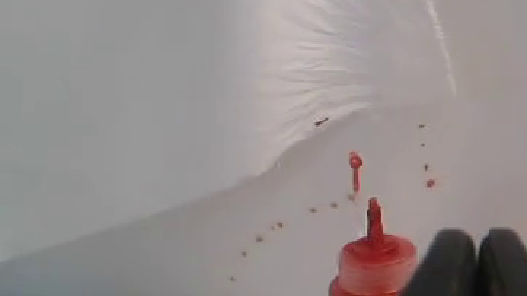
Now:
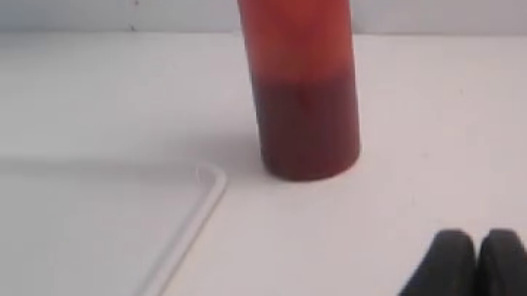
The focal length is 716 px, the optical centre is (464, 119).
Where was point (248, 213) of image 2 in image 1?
out of view
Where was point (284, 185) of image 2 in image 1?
out of view
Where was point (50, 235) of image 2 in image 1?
out of view
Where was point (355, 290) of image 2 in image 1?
out of view
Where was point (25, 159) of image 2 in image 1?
out of view
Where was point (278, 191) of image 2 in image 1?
out of view
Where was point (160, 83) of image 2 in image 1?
out of view
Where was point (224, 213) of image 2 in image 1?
out of view
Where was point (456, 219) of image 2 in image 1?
out of view
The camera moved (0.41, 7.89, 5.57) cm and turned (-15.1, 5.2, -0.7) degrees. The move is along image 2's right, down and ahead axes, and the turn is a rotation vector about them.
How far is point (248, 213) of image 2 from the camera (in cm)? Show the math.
In image 1: out of view, so can't triangulate
Depth ≈ 46.6 cm
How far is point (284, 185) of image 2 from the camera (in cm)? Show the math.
In image 1: out of view, so can't triangulate
Depth ≈ 49.6 cm
